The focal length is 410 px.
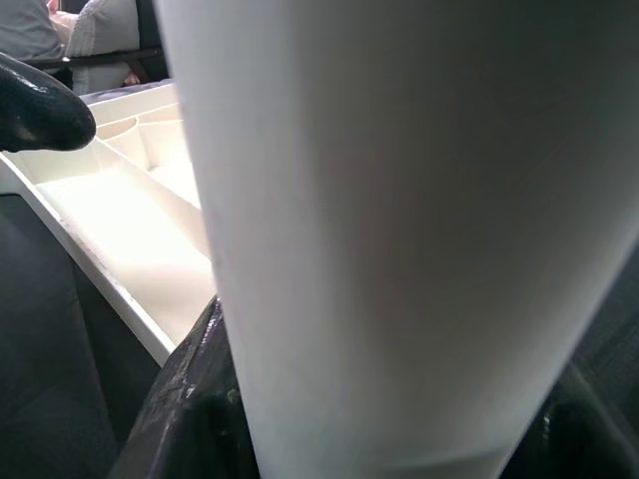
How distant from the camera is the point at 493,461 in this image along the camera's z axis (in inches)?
2.52

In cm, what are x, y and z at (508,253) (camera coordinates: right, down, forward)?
(2.4, 0.3, 5.1)

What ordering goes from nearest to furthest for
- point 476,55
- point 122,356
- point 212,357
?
point 476,55
point 212,357
point 122,356

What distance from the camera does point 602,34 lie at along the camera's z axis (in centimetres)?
4.0

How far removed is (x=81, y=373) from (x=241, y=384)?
4.54 inches

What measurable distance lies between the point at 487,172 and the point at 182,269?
0.187 metres

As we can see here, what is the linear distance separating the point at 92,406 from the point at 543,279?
0.145 m

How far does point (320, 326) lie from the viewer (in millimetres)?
57

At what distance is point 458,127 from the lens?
0.046 meters

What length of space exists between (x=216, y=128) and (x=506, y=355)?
5.3 centimetres

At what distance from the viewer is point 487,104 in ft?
0.146

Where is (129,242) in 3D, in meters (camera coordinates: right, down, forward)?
(-0.105, 0.005, 0.225)

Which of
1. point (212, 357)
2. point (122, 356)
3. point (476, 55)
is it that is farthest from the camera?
point (122, 356)

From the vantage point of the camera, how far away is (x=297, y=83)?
48mm

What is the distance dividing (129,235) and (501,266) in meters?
0.223

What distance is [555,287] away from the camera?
5.4cm

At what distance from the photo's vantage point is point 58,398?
5.47 inches

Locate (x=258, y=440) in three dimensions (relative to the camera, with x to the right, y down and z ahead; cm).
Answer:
(-1.0, 3.3, 6.4)

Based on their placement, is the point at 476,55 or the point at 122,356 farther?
the point at 122,356

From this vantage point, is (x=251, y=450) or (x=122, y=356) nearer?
(x=251, y=450)

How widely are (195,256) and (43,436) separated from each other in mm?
107

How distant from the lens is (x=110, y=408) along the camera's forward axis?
5.37 inches
